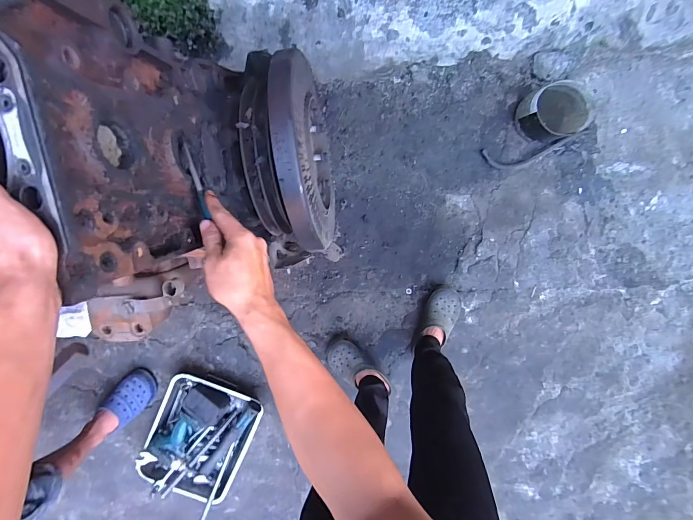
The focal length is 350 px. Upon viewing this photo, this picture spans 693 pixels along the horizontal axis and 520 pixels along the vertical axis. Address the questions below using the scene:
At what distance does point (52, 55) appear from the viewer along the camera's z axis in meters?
0.256

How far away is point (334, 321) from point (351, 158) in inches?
19.78

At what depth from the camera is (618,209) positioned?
42.70 inches

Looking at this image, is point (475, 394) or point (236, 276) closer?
point (236, 276)

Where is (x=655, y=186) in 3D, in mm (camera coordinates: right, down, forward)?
(960, -228, 1085)

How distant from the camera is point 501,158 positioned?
1.056m

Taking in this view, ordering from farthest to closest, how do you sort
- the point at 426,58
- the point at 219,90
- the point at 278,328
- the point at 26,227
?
the point at 426,58
the point at 219,90
the point at 278,328
the point at 26,227

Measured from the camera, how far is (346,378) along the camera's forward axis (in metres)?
1.074

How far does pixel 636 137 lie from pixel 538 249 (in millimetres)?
436

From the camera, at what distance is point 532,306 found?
3.657 feet

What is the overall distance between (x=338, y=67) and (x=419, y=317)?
0.762 meters

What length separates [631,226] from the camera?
1089mm

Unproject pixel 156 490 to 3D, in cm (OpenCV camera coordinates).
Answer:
(-57.7, 70.1, 106.1)

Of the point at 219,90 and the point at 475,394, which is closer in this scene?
the point at 219,90

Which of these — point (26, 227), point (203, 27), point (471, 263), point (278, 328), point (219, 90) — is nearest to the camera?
point (26, 227)

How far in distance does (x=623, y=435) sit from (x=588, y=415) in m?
0.146

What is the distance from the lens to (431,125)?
102.3 cm

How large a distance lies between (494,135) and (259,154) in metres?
0.814

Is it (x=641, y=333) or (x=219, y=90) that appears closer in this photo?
(x=219, y=90)

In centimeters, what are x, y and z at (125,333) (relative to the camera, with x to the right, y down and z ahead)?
(-40.2, 13.5, 63.5)

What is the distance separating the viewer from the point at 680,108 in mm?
1053

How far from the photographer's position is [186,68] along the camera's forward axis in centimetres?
42.7

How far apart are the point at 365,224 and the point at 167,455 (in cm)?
90.3
